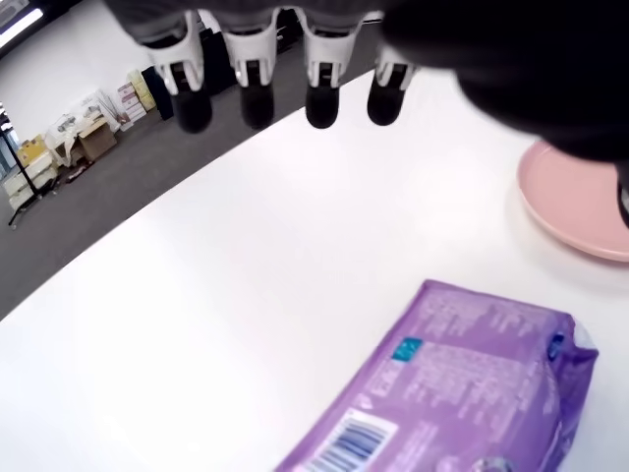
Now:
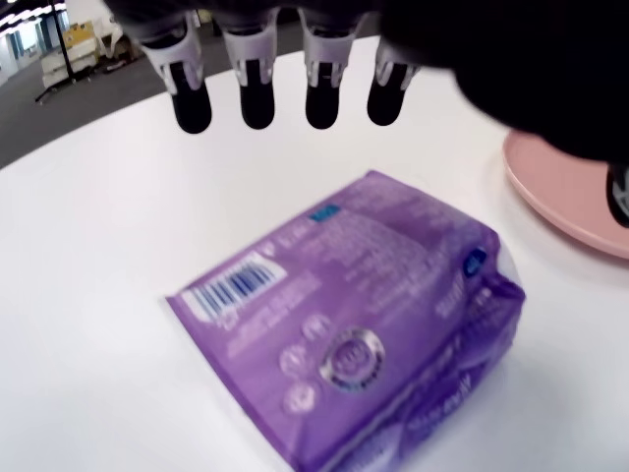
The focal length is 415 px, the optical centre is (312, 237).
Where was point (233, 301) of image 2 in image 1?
[355, 467]
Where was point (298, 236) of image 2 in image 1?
[391, 382]
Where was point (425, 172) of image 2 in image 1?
[448, 235]
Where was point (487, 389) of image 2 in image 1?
[577, 433]
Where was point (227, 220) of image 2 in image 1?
[273, 345]
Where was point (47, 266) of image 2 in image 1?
[100, 430]
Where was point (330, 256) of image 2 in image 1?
[437, 399]
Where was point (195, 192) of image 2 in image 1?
[225, 320]
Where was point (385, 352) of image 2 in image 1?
[514, 466]
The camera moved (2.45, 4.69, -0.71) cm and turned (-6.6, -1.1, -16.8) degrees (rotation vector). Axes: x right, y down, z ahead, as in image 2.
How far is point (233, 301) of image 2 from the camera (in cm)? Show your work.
Same point in image 1: (355, 467)
Lens distortion: too large to triangulate
Estimated depth ≈ 14.4 cm
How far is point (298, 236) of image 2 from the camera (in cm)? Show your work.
Same point in image 1: (391, 382)
Lens distortion: too large to triangulate
Estimated depth ≈ 16.6 cm
